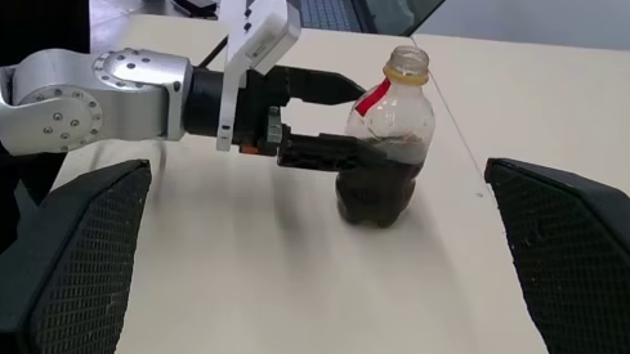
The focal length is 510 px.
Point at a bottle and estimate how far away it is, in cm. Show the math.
Location: (393, 116)
Opposite edges: (360, 222), (415, 48)
Size in pixels = sqrt((415 - 360)^2 + (222 - 48)^2) = 182 px
Real size ≈ 13.1 cm
Depth = focal length * real size / size in pixels = 510 * 13.1 / 182 = 36.7 cm
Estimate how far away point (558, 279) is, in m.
0.079
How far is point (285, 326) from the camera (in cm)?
30.3
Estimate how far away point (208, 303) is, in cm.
30.9
